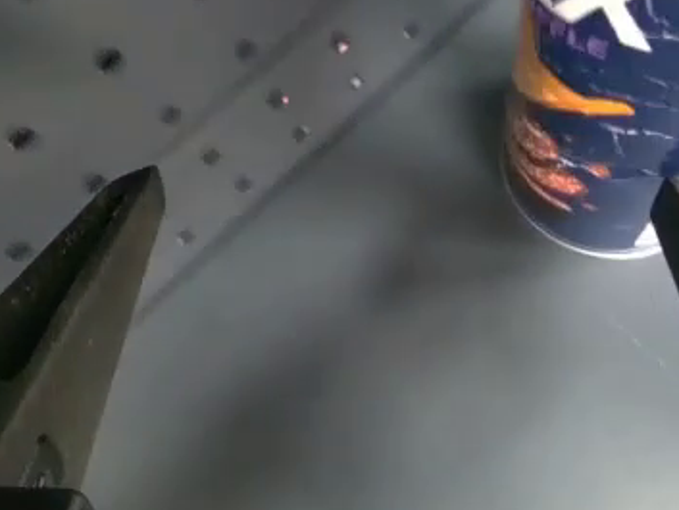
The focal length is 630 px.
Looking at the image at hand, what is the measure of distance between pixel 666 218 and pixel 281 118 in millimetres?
109

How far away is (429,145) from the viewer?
205 millimetres

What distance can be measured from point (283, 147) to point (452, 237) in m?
0.060

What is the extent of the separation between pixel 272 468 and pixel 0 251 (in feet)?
0.318

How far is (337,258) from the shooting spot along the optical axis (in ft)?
0.661

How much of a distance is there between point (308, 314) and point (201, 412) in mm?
45

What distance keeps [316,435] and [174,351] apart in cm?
5.3

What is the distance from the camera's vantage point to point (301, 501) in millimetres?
186

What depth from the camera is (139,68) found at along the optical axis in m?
0.137

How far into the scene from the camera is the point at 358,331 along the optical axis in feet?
0.640

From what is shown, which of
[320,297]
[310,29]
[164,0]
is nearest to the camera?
[164,0]

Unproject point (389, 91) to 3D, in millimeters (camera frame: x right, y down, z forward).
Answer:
(17, -56, 211)

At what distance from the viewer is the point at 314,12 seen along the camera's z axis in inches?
6.29

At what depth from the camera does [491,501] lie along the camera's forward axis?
0.582ft

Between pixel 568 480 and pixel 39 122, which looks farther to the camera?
pixel 568 480

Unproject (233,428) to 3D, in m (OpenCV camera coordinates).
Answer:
(-0.032, 0.053, 0.195)

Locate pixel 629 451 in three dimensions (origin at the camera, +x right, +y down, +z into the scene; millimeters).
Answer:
(81, 55, 174)

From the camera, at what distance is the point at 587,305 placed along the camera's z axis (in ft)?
0.608

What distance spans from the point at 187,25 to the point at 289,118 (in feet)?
0.176

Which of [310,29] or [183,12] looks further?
[310,29]

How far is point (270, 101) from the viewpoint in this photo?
17.5 cm

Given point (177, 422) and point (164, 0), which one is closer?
point (164, 0)

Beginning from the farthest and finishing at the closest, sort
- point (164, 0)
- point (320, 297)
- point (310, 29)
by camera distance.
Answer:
1. point (320, 297)
2. point (310, 29)
3. point (164, 0)
